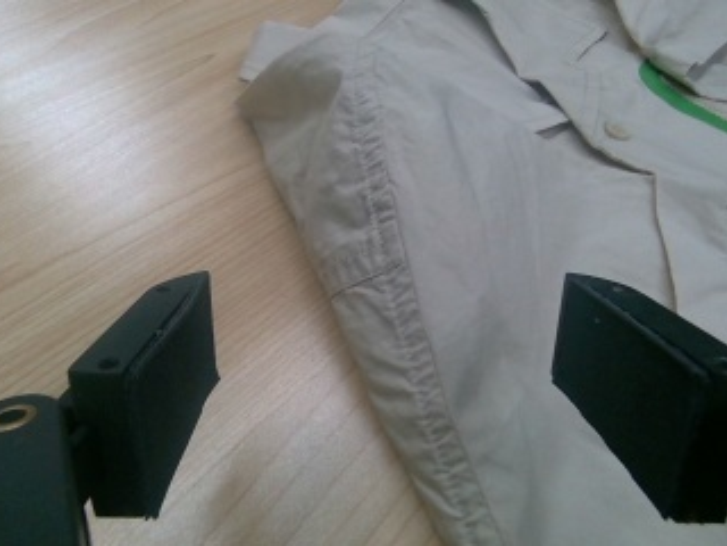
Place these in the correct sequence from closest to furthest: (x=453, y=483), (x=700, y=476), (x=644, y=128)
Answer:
(x=700, y=476), (x=453, y=483), (x=644, y=128)

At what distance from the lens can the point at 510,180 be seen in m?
0.146

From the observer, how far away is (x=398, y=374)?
0.118m

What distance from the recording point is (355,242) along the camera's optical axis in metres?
0.127

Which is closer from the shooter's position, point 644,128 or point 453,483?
point 453,483

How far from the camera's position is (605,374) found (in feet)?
0.266

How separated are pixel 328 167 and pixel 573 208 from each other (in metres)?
0.096

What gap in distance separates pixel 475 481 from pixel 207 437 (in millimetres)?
67

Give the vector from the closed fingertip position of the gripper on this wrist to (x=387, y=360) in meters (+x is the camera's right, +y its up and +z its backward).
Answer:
(0.001, -0.014, -0.006)

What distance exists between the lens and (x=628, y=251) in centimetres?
16.7

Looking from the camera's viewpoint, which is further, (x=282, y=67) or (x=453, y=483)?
(x=282, y=67)

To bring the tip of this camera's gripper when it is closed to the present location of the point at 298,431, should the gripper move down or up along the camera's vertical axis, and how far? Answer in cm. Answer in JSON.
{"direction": "down", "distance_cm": 3.4}

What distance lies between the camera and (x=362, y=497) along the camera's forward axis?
11.9cm

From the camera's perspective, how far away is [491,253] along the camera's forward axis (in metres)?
0.128

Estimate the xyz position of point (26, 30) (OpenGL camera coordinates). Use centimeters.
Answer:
(-16.6, 11.9, -23.4)

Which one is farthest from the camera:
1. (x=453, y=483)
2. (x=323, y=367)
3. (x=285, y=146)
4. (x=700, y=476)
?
(x=285, y=146)

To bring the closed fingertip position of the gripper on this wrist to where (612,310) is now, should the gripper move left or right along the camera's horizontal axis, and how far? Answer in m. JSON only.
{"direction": "right", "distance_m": 0.035}

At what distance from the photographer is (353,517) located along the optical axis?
0.116 metres

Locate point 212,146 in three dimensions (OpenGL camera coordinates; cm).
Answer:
(-6.0, 5.0, -19.2)

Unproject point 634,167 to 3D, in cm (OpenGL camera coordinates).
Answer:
(10.2, 4.0, -18.9)

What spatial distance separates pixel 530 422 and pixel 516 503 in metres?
0.020

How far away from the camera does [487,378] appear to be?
118 mm

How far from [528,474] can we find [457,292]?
48 millimetres

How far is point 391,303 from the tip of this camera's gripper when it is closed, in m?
0.006

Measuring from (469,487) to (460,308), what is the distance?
0.135 feet

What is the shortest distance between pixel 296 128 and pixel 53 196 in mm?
91

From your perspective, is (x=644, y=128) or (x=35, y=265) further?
(x=644, y=128)
